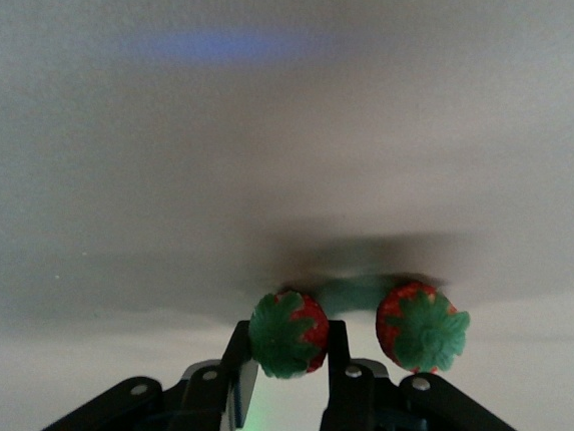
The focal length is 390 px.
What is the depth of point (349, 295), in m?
0.151
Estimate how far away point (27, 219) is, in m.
0.124
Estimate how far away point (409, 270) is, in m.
0.139
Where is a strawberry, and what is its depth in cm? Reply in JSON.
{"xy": [422, 328], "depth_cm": 12.8}
